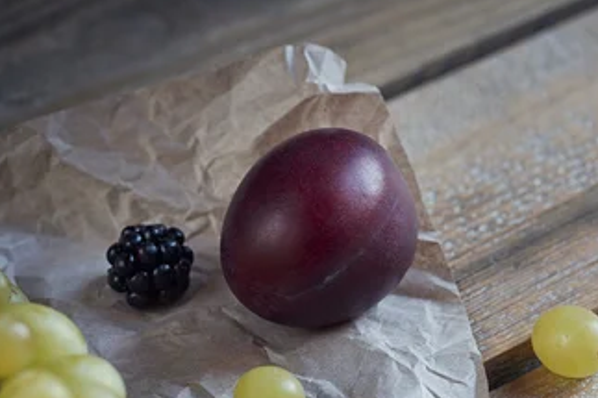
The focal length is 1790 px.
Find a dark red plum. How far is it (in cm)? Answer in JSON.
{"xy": [319, 230], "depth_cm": 41.7}
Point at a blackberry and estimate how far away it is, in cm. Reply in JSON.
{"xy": [150, 265], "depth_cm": 43.2}
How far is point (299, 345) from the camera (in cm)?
43.0
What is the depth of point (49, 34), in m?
0.517
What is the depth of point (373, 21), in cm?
52.4
